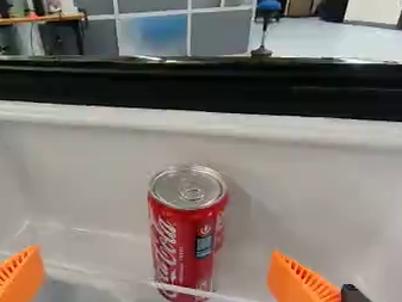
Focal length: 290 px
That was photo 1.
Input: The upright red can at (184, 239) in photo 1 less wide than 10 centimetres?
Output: Yes
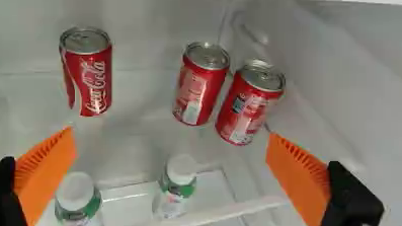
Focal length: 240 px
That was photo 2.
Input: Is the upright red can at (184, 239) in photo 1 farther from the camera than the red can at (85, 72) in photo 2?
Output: No
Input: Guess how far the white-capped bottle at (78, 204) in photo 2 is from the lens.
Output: Around 27.1 centimetres
